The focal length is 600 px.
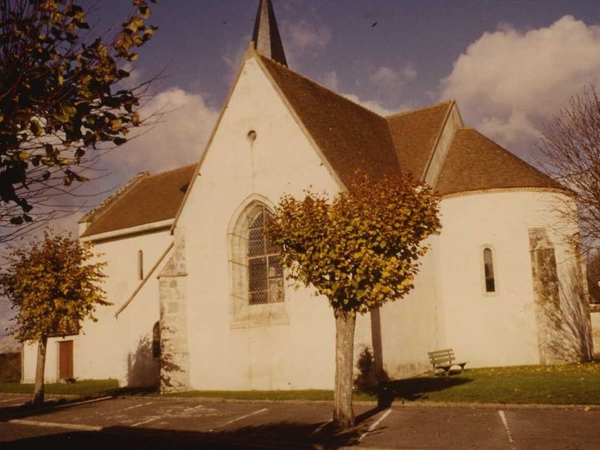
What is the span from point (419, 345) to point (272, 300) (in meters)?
5.80

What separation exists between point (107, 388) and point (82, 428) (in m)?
11.8

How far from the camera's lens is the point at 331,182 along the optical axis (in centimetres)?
2022

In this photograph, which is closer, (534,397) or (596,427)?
(596,427)

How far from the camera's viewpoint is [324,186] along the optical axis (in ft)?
66.9

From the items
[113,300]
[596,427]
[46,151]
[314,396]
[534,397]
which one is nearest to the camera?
[46,151]

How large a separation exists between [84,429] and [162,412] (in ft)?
7.82

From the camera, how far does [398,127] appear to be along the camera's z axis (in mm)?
28949

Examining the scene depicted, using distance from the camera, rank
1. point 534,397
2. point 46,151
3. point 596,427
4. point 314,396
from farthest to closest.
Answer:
point 314,396 → point 534,397 → point 596,427 → point 46,151

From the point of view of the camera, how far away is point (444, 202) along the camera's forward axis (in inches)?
978

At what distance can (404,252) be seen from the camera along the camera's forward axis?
1299cm

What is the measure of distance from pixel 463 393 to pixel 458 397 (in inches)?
31.5

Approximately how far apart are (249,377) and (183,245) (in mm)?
5863

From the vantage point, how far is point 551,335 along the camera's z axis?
22420 millimetres

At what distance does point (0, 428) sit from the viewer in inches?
653

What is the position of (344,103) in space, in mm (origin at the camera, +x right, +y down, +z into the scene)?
(2055, -5624, 27668)

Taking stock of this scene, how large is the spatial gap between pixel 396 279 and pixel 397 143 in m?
15.8

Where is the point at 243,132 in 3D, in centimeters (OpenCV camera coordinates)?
(-215, -352, 2279)

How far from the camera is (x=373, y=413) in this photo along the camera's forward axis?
47.5ft

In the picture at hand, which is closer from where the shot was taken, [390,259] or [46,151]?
[46,151]

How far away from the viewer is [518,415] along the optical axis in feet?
42.0

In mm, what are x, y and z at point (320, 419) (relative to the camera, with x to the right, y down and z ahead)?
(471, 4560, 13990)

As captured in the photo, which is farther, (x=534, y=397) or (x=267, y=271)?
(x=267, y=271)
